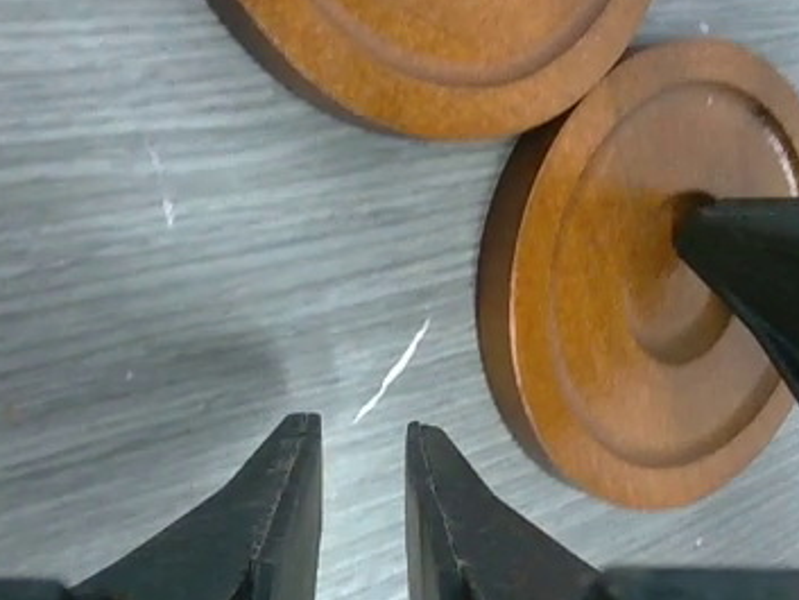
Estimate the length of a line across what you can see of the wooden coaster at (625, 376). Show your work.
Actual size ≈ 10.2 cm
Edge pixels: (604, 497), (690, 43)
Apparent size = √((690 - 604)² + (497 - 43)²) = 462 px
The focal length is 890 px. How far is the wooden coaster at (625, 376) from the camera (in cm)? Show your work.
Depth = focal length × actual size / apparent size = 890 × 10.2 / 462 = 19.6 cm
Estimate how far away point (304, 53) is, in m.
0.147
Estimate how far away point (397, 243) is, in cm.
17.5
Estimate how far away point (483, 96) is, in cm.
16.7
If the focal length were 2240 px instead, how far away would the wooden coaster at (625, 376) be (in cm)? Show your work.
Depth = focal length × actual size / apparent size = 2240 × 10.2 / 462 = 49.5 cm
